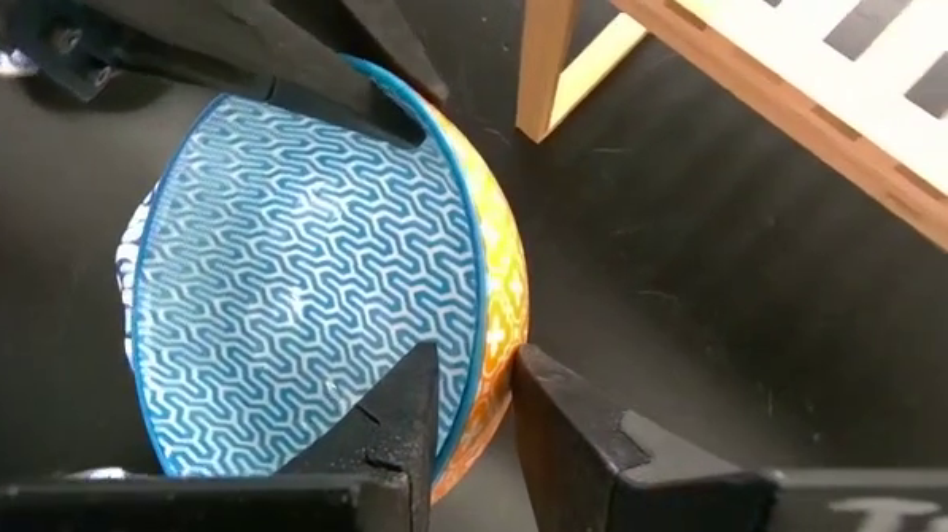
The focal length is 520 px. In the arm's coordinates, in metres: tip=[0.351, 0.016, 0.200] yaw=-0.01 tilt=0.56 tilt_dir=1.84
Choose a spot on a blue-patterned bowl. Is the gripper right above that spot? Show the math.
Blue-patterned bowl: pixel (300, 251)
Spot straight below the gripper: (488, 370)
Offset right in the picture ≈ -0.052 m
Offset up in the picture ≈ 0.032 m
Picture right, in the arm's axes = (cos(yaw), sin(yaw)) = (cos(-0.01), sin(-0.01)) = (1.000, -0.010)
Picture up, in the arm's axes = (-sin(yaw), cos(yaw)) = (0.010, 1.000)
Move = offset right × picture right + offset up × picture up = -0.052 × (1.000, -0.010) + 0.032 × (0.010, 1.000) = (-0.052, 0.033) m
Goal = tip + move = (0.351, 0.016) + (-0.052, 0.033) = (0.299, 0.049) m
Distance to move = √((-0.052)² + 0.033²) = 0.062 m
Lined up (within 0.02 m)? 0.062 ≥ 0.02, so no
